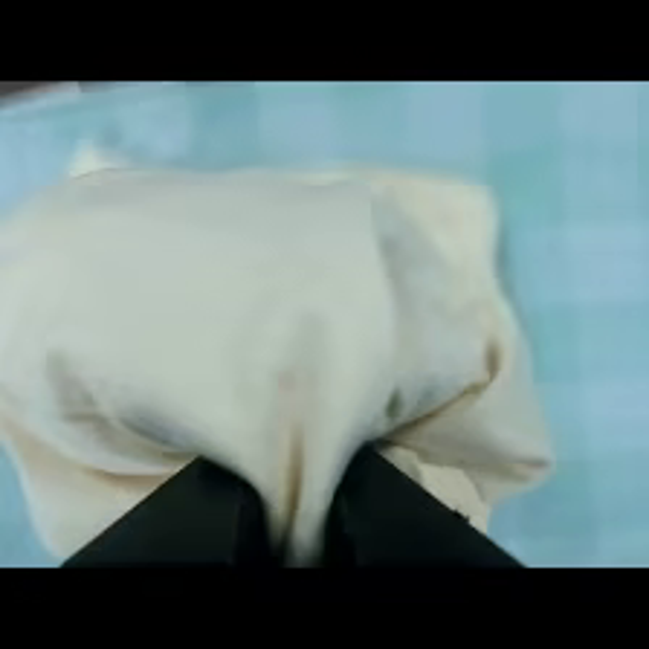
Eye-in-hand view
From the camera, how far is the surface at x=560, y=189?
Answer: ~0.377 m.
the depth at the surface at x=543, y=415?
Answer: ~0.372 m.
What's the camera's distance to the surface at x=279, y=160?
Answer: ~0.391 m.
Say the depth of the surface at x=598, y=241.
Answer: ~0.372 m.
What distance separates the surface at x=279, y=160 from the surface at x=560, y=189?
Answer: ~0.154 m.
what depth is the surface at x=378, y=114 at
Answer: ~0.388 m.
